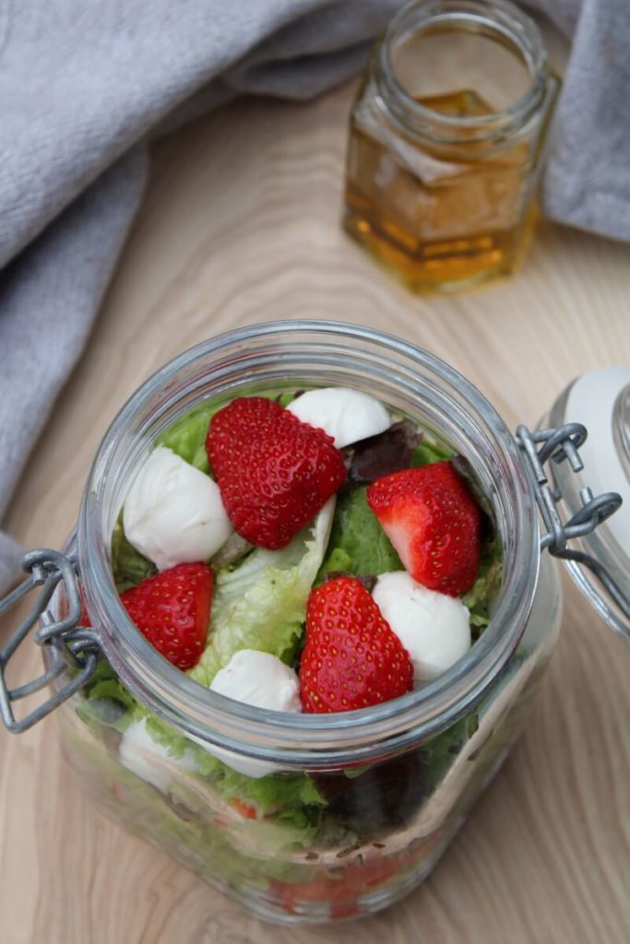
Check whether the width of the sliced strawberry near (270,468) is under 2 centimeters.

no

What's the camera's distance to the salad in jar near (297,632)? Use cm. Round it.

about 39 centimeters

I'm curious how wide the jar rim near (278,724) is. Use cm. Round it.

about 9 centimeters

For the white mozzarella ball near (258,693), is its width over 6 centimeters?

no

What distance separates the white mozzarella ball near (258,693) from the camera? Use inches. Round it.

about 15 inches

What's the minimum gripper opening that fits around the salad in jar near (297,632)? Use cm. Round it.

about 9 centimeters

